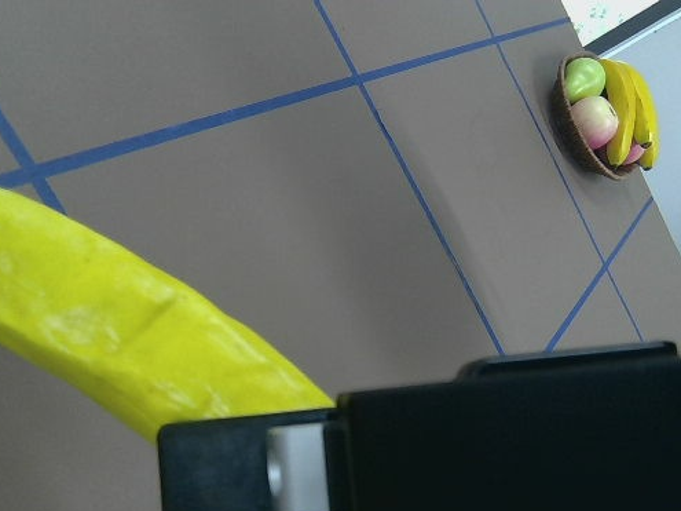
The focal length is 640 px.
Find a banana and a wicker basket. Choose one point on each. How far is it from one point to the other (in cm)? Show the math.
Banana: pixel (621, 88), depth ≈ 106.6 cm
Wicker basket: pixel (568, 134), depth ≈ 105.8 cm
Gap in the image plane ≈ 12.0 cm
Depth gap = 106.6 - 105.8 = 0.8 cm
Distance = √(gap in the image plane² + depth gap²) = √(12.0² + 0.8²) = 12.0 cm
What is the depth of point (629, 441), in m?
0.089
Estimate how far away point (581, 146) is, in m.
1.054
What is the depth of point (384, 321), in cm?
61.6
